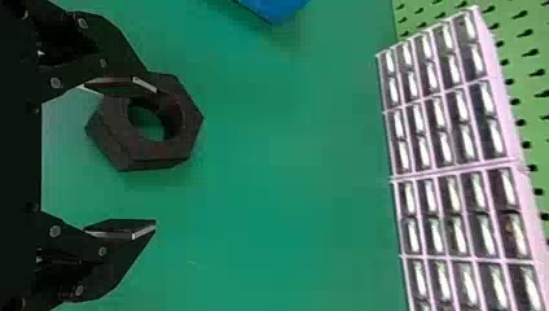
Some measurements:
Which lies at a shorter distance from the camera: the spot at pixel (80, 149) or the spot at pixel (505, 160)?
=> The spot at pixel (80, 149).
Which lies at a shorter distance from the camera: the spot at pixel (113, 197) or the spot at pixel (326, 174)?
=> The spot at pixel (113, 197).
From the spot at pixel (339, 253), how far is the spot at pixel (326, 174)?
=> 13.3 centimeters.
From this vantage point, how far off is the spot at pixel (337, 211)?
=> 48.2 centimeters.
